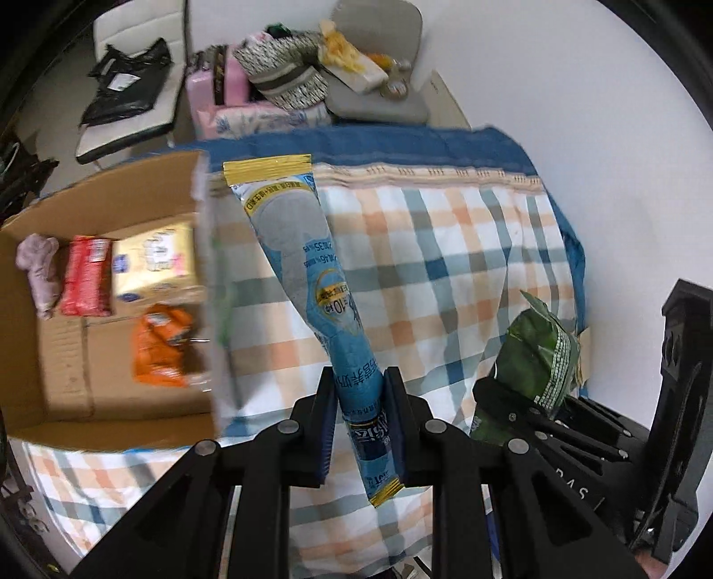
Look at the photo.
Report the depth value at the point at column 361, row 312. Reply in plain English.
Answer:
The point at column 361, row 312 sits 0.318 meters from the camera.
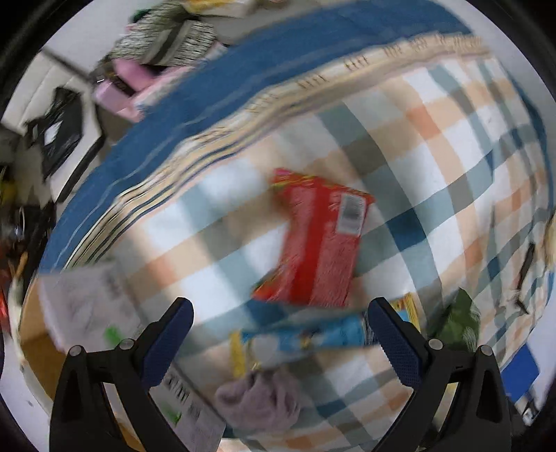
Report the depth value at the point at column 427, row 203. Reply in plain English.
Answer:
The point at column 427, row 203 sits 0.149 meters from the camera.
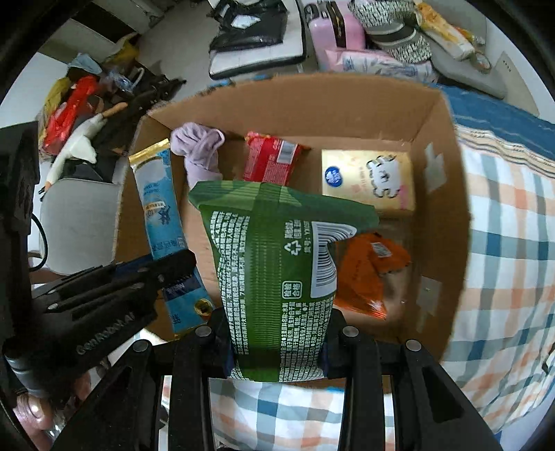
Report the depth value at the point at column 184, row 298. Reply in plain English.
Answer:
The point at column 184, row 298 sits 0.144 meters from the camera.
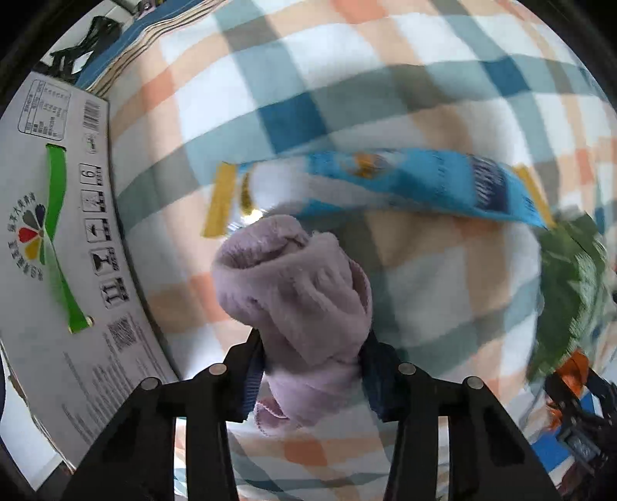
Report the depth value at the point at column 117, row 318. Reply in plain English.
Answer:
The point at column 117, row 318 sits 0.116 meters from the camera.
